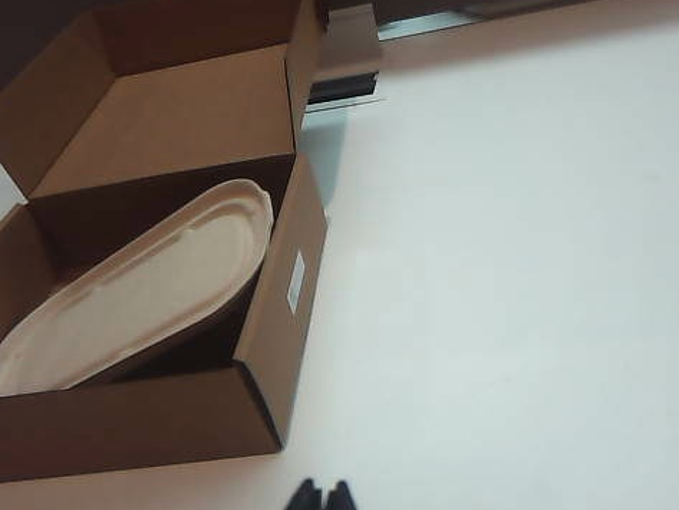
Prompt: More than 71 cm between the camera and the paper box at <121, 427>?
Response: no

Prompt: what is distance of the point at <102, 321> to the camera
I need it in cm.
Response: About 39.2 cm from the camera.

